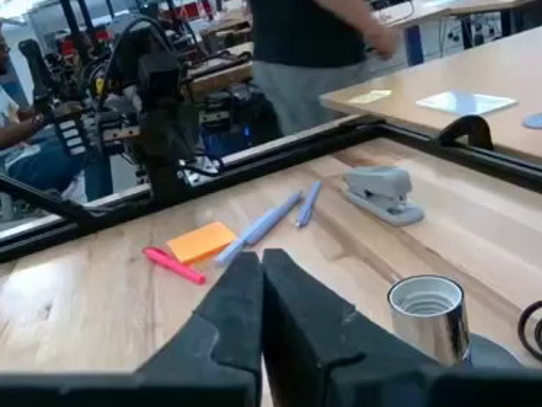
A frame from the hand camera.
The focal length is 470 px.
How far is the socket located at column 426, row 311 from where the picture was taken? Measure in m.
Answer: 0.276 meters.
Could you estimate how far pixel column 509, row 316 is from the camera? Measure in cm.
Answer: 36.5 centimeters.
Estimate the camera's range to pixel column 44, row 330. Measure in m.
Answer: 0.474 meters.
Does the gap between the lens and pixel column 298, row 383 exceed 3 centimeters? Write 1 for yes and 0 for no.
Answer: 1
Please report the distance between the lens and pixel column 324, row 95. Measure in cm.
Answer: 123.9 centimeters.
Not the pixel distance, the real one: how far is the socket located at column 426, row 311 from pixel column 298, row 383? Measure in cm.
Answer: 21.7 centimeters.
